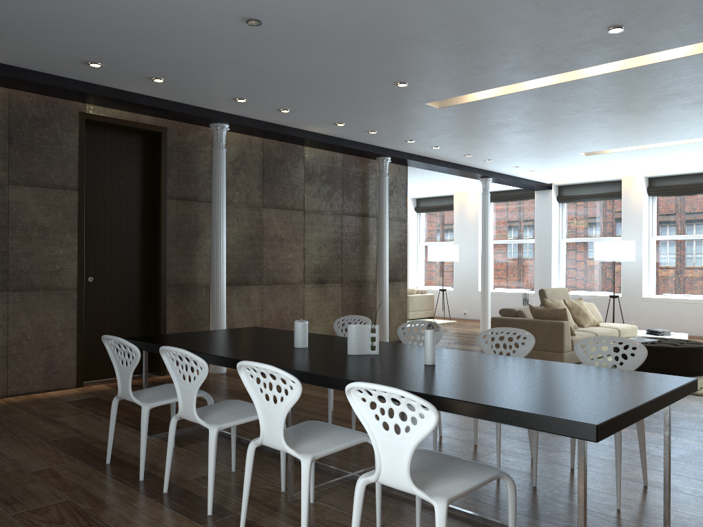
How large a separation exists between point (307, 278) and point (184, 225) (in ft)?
6.69

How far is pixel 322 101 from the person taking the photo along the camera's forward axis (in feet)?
21.3

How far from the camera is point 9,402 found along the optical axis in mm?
5539

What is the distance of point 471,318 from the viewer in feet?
47.1

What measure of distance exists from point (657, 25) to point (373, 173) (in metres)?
5.42

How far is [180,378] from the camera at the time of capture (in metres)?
3.26

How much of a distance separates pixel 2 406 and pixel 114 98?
3052 mm

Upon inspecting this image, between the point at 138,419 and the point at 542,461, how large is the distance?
10.3 feet

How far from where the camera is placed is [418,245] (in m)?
15.8

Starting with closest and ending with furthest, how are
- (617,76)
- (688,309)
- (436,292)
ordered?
(617,76), (688,309), (436,292)

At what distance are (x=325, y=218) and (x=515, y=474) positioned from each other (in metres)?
5.56

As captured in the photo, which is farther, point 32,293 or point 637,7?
point 32,293

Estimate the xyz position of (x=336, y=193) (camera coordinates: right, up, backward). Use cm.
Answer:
(-22, 101, -889)

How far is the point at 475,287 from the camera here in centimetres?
1425

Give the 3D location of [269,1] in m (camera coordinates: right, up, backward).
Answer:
(-0.54, 1.73, -4.03)

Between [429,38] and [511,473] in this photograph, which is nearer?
[511,473]

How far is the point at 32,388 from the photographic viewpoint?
5.89 meters

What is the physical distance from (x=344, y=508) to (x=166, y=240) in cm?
455

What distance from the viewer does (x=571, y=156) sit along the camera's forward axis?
9.61 metres

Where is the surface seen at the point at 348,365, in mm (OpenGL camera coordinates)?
(-16, -537, -3215)

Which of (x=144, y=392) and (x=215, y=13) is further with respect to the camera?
(x=215, y=13)

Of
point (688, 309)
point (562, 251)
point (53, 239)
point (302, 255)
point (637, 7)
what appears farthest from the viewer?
point (562, 251)

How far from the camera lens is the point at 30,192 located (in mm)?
5877
